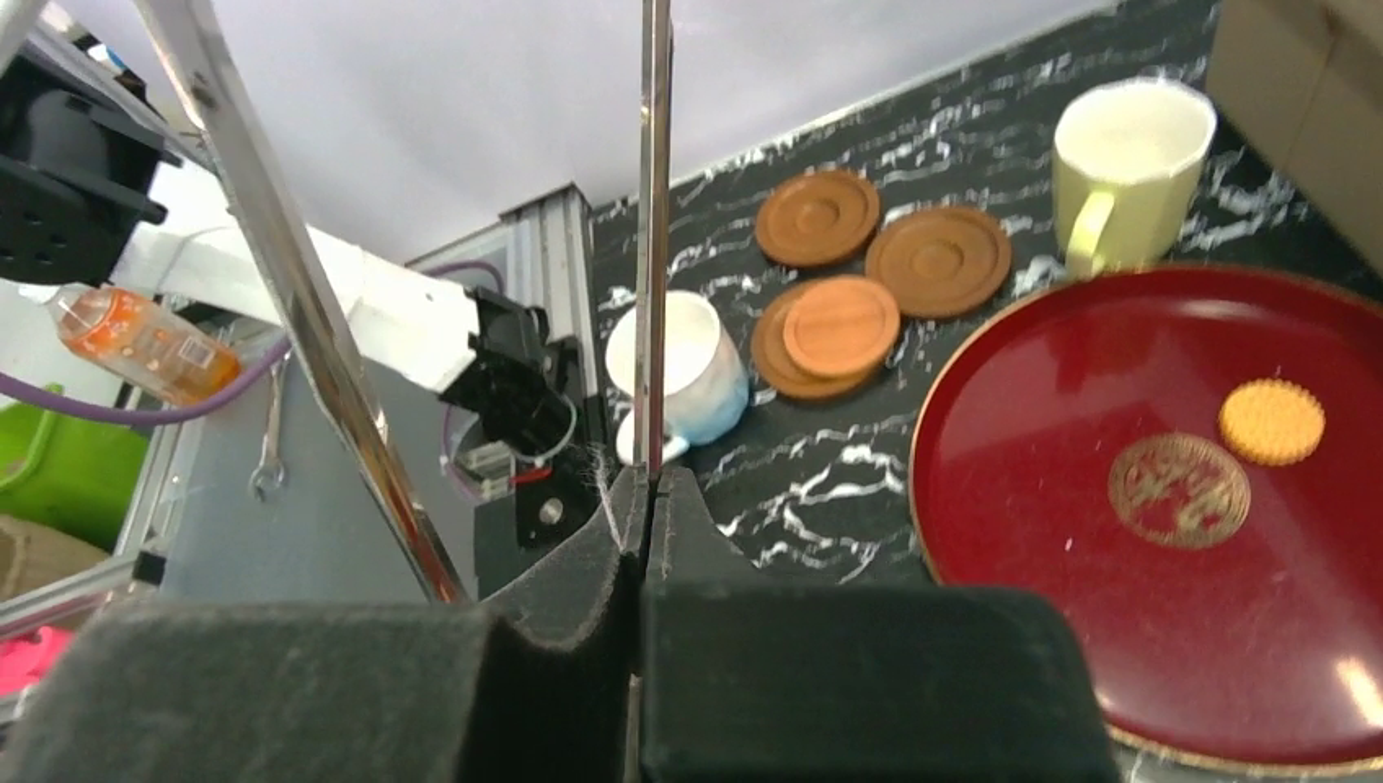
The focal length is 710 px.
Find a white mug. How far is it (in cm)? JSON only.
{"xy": [1135, 129], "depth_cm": 41.8}
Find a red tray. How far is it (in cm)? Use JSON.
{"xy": [1207, 563], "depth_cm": 39.1}
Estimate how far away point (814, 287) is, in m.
0.57
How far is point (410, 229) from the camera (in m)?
0.79
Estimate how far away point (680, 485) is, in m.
0.13
